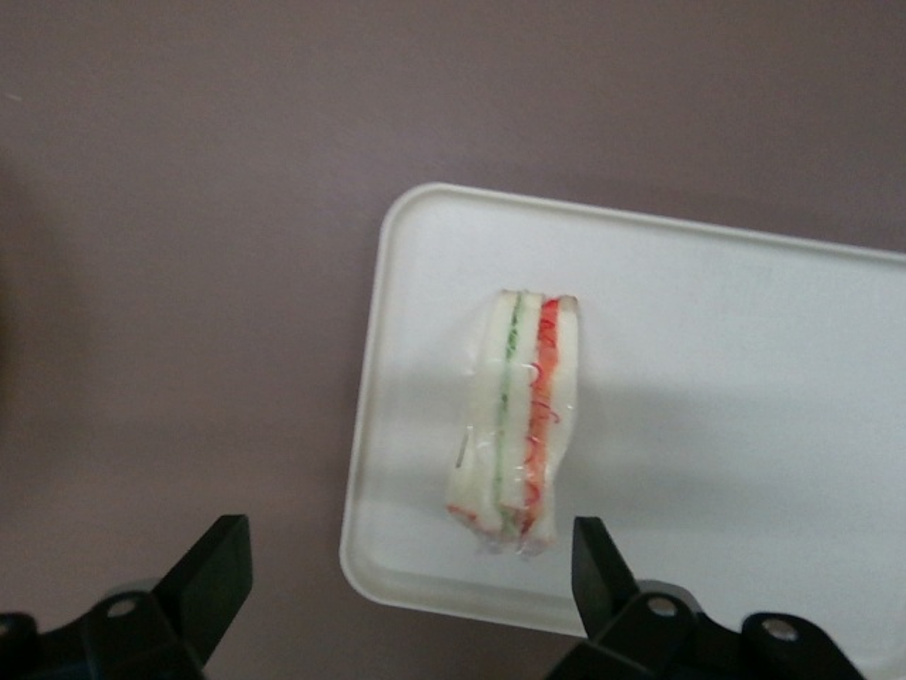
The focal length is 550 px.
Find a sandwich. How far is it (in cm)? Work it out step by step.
Location: (518, 420)
Opposite edges: (493, 547), (539, 294)
Size in the image = sqrt((539 - 493)^2 + (547 - 294)^2) = 257 px
Actual size ≈ 14.4 cm
Depth = focal length * actual size / size in the image = 550 * 14.4 / 257 = 30.8 cm
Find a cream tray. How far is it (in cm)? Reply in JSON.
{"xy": [707, 367], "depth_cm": 33.1}
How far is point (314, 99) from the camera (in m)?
0.33
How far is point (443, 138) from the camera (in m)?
0.32
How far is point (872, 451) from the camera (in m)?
0.33
